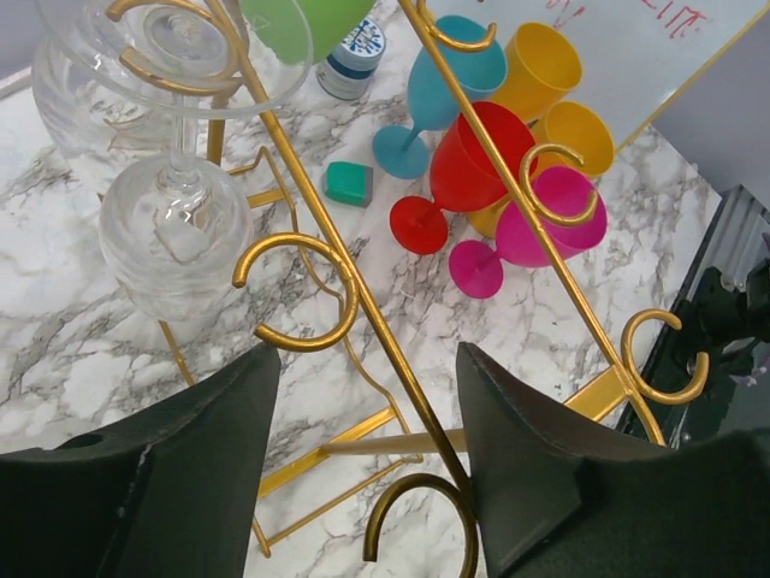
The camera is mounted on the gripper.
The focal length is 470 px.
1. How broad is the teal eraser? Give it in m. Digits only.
0.054
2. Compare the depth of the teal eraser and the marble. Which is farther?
teal eraser
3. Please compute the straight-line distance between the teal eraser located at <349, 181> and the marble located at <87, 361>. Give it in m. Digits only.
0.304
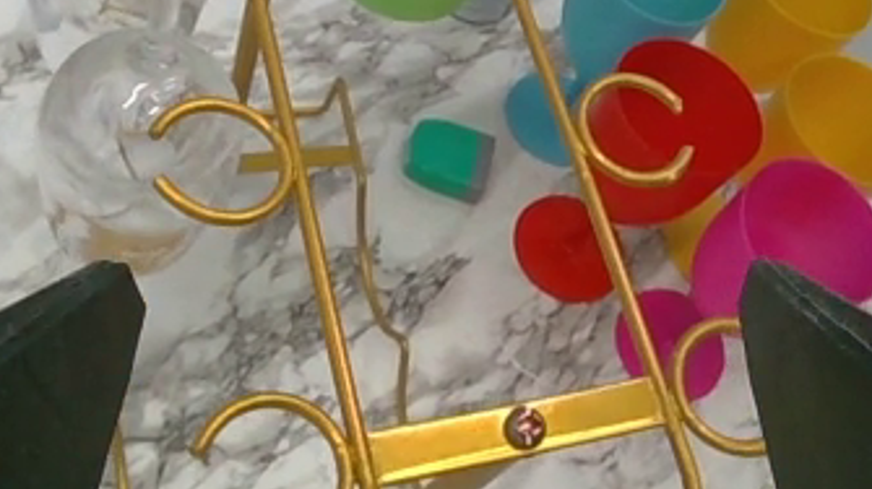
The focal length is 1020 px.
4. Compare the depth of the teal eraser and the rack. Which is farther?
teal eraser
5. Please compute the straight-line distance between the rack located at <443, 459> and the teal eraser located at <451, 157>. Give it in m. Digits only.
0.424
